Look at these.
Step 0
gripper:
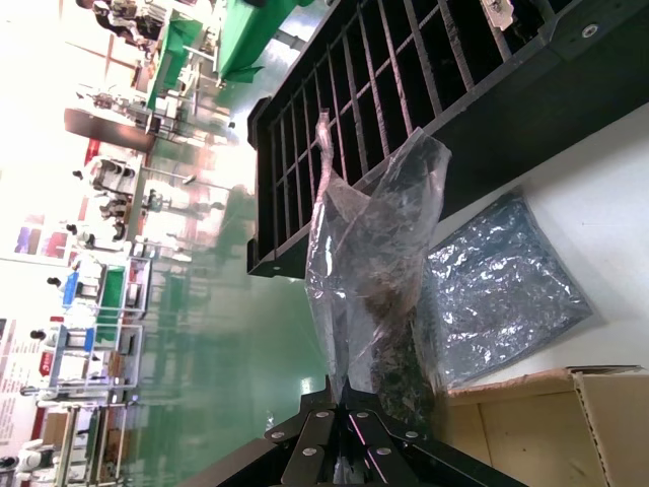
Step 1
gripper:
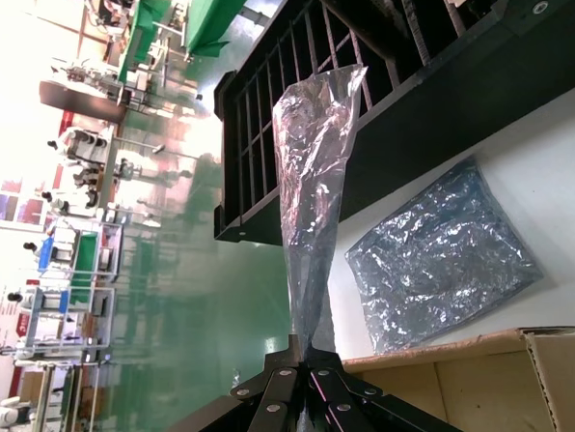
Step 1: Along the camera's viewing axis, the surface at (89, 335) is 19.8 feet out.
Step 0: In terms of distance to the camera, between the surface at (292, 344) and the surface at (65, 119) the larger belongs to the surface at (65, 119).
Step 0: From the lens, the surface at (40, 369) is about 19.6 feet away.
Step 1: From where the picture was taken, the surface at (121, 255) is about 21.6 feet away.
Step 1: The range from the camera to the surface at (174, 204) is 15.8 feet.
